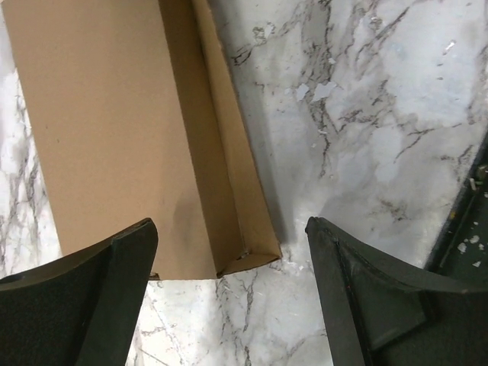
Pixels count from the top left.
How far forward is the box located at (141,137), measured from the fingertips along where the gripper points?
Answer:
4.7 cm.
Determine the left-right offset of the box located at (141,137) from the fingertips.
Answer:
5.1 cm to the left.
